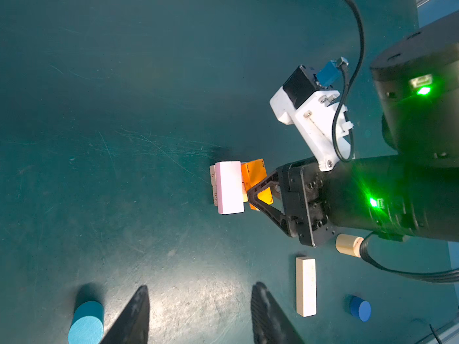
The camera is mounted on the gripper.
<question>Do I correct left or right to get aligned with the tan cylinder?</question>
<answer>right</answer>
<question>Robot self-check: advance 40 cm in gripper direction; still short of the tan cylinder? Reply YES or NO.</question>
<answer>NO</answer>
